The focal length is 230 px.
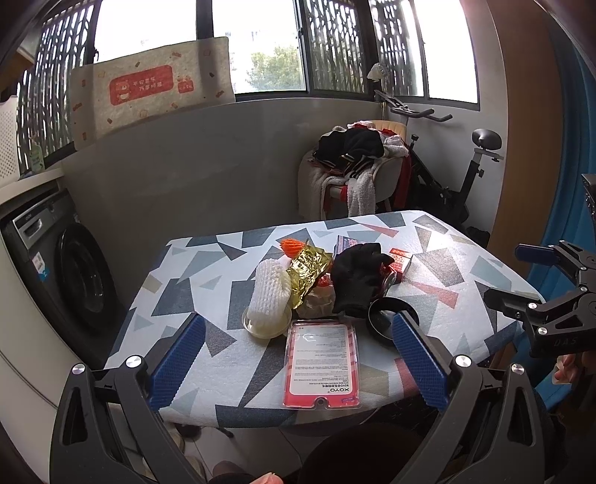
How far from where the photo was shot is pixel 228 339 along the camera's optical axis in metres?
0.38

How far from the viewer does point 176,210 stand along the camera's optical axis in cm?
115.3

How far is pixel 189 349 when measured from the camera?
9.4cm

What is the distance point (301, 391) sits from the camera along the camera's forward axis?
0.28m

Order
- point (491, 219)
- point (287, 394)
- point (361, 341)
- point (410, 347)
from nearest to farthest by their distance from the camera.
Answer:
point (410, 347), point (287, 394), point (361, 341), point (491, 219)

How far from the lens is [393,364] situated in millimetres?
304

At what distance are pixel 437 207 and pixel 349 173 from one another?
2.141 ft

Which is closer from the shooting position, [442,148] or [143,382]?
[143,382]

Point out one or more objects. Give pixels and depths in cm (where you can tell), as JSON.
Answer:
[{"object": "orange net", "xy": [293, 247]}, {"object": "red box", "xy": [401, 262], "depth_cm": 48.9}, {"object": "black glove", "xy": [357, 276], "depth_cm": 40.2}, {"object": "red phone-case pack", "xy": [322, 363], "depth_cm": 31.9}, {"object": "black lid", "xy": [384, 320], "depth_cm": 36.4}, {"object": "white foam net", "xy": [269, 298]}]

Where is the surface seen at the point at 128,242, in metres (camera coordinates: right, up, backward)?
(-0.947, 0.027, -1.041)

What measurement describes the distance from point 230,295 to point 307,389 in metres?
0.28

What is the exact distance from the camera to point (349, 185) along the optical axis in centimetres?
119.6

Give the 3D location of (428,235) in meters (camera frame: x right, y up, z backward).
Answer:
(0.405, 0.038, -0.624)

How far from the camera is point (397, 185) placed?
128.2 centimetres

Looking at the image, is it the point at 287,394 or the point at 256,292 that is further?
the point at 256,292

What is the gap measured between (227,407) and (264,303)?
0.18 meters

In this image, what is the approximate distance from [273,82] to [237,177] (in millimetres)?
780

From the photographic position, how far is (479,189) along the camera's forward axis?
3.717ft
